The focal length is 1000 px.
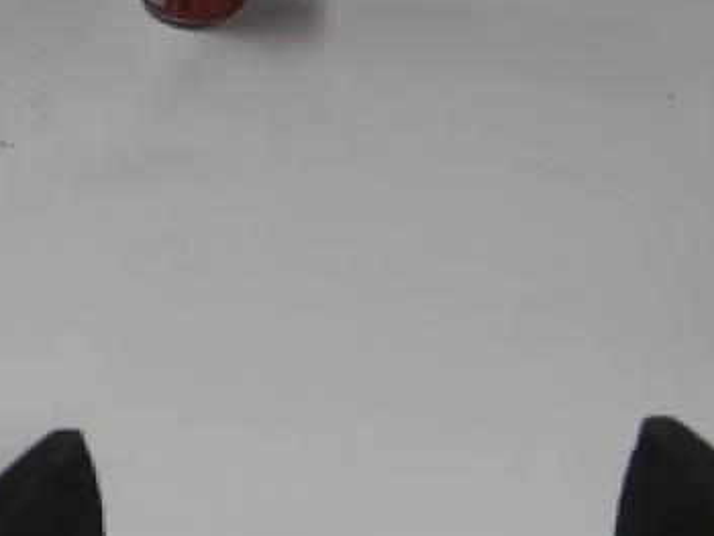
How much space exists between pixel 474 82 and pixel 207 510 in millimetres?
265

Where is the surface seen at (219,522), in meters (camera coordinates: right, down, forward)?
(-0.047, 0.087, 0.340)

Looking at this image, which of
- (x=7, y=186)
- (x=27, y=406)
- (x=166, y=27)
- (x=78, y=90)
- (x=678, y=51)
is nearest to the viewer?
(x=27, y=406)

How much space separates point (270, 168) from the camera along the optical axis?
450mm

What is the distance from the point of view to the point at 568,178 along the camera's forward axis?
18.43 inches

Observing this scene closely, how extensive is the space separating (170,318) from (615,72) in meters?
0.274

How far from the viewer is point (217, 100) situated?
0.474 meters

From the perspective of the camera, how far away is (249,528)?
340 mm

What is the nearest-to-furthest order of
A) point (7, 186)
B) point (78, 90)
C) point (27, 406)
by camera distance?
point (27, 406) → point (7, 186) → point (78, 90)

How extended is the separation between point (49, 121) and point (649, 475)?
39.3 cm

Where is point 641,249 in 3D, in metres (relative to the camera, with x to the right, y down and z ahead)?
(0.127, -0.008, 0.445)

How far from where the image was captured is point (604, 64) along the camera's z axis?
526mm

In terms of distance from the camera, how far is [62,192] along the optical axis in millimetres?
426

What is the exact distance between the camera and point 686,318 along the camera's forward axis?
1.386ft

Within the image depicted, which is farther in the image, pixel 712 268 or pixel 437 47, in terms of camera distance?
pixel 437 47

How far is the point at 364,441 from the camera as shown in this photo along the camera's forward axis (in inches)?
14.42

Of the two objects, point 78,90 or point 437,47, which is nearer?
point 78,90

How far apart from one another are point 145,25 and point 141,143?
83mm

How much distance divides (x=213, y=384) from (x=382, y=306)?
0.253 ft

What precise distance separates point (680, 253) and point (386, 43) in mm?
182

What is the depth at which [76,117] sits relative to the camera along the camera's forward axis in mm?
456

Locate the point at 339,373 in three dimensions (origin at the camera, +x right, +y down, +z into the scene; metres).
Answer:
(-0.007, 0.041, 0.384)
